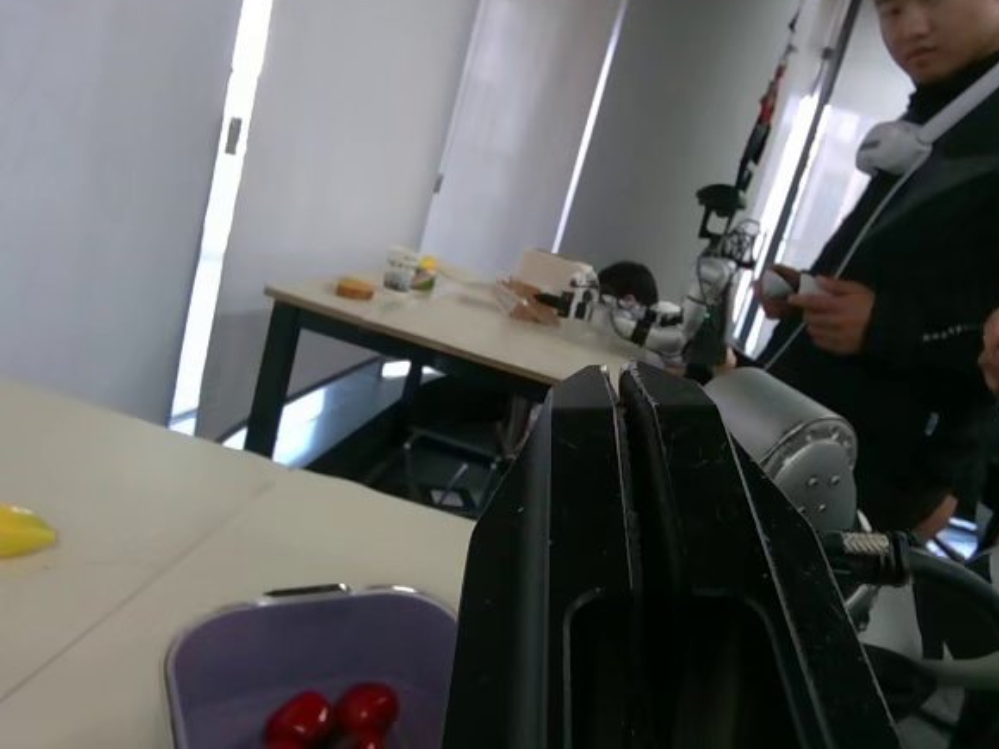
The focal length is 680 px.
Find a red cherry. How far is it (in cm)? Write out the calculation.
Pixel: (369, 705)
Edges: (336, 710), (398, 706)
Apparent span = √((398 − 336)² + (710 − 706)²) = 62 px
Actual span ≈ 3.1 cm
Distance = focal length × actual span ÷ apparent span = 680 × 3.1 ÷ 62 = 34.0 cm
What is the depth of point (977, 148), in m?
0.883
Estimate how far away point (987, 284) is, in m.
0.868
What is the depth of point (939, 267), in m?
0.891
